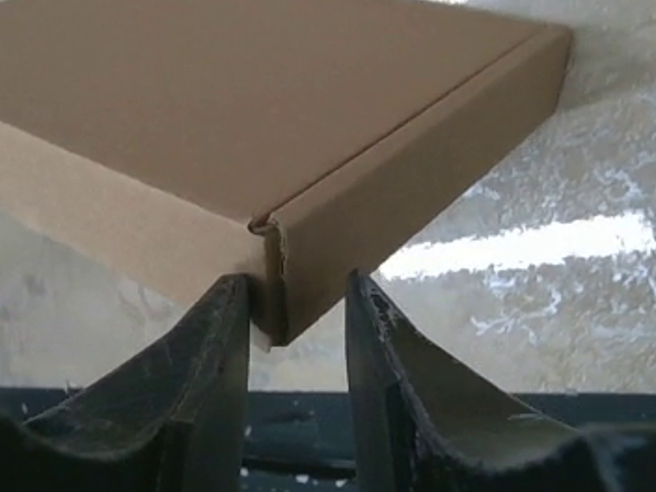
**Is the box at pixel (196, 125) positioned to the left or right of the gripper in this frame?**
Left.

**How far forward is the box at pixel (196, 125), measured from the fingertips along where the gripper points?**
4.5 centimeters.

